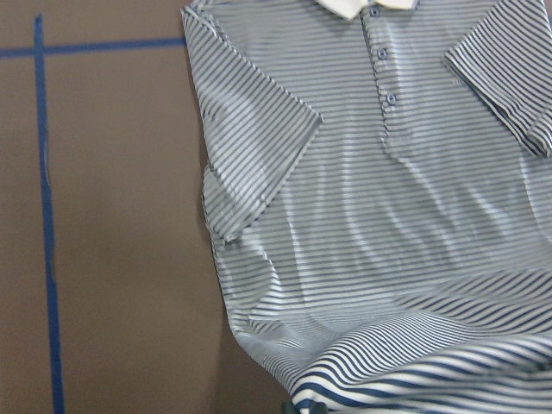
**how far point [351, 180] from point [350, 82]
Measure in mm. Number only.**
110

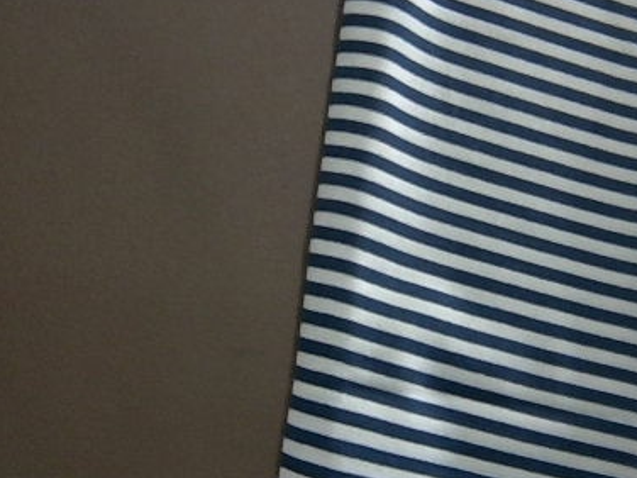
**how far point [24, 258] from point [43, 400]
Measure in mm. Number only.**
31

